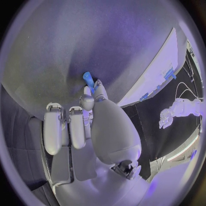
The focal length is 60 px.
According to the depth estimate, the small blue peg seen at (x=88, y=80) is 0.099 m from the camera.
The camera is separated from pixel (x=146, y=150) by 0.753 m.
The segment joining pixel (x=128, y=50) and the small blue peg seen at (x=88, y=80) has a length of 0.089 m.
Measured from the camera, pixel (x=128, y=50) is 0.085 m away.
